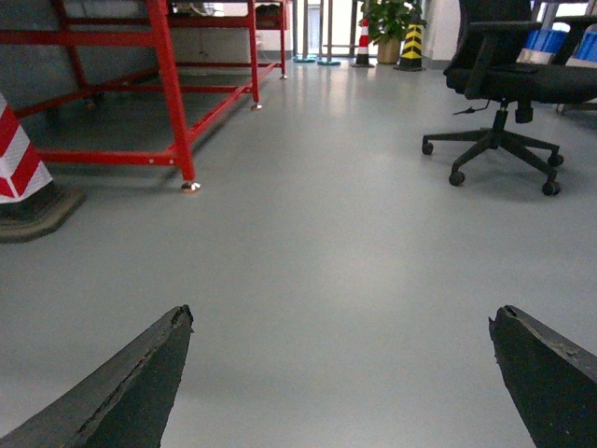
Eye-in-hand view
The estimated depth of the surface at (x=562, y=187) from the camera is 62.3 in.
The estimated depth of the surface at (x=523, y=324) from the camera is 3.4 in.
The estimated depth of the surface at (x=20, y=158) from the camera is 48.6 in.
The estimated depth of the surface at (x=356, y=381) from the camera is 30.1 in.
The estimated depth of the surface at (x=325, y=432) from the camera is 26.5 in.
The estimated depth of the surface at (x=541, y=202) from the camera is 57.4 in.
